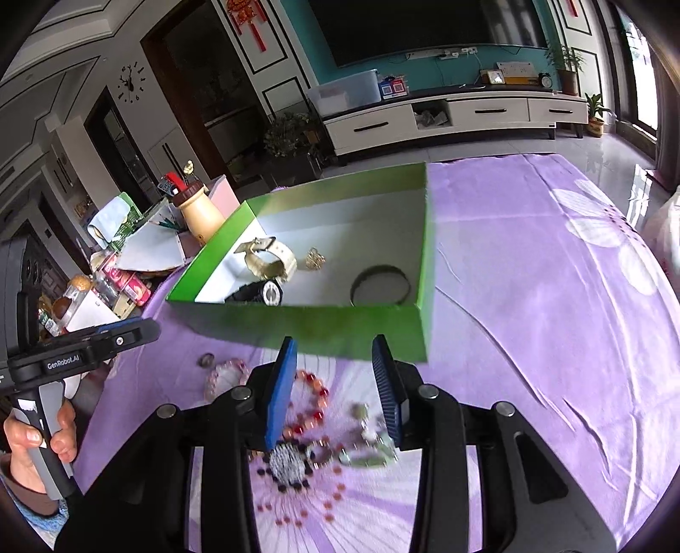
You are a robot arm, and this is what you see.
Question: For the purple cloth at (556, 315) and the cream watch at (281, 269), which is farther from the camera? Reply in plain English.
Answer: Between the cream watch at (281, 269) and the purple cloth at (556, 315), the one that lies farther from the camera is the cream watch.

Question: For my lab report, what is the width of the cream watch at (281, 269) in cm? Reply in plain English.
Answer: Measured across, the cream watch at (281, 269) comes to 6.3 centimetres.

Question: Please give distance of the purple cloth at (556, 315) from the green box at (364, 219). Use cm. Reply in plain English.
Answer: Between the purple cloth at (556, 315) and the green box at (364, 219), the distance is 26.3 centimetres.

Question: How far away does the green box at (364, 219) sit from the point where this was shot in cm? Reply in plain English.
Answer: Along the camera's viewing axis, the green box at (364, 219) is 35.0 centimetres out.

